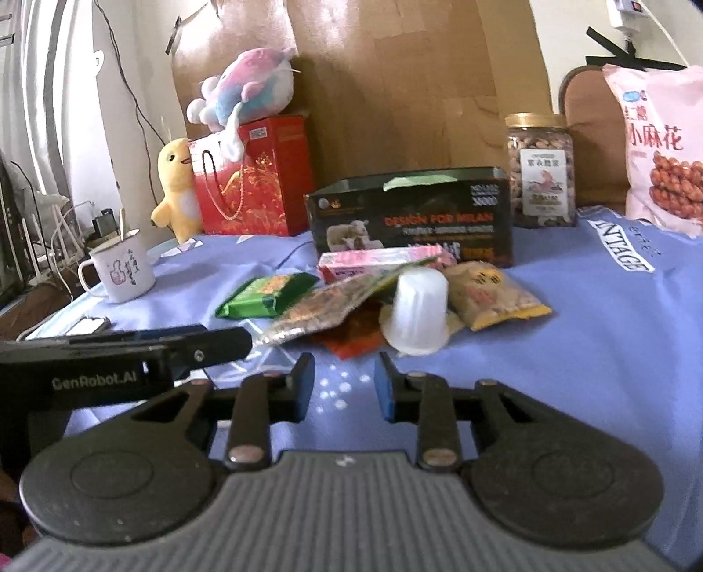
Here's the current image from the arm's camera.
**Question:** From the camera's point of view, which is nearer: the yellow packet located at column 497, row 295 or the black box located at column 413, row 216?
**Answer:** Should be the yellow packet.

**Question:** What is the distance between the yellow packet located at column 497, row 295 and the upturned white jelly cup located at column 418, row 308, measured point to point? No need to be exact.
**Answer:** approx 0.06 m

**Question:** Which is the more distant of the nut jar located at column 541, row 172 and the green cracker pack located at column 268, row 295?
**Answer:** The nut jar lies farther out.

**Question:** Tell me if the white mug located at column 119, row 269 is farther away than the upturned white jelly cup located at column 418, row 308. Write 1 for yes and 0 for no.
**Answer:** 1

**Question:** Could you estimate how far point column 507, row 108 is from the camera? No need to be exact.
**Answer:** 0.40 m or so.

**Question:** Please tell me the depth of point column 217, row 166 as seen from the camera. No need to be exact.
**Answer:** Its depth is about 0.51 m.

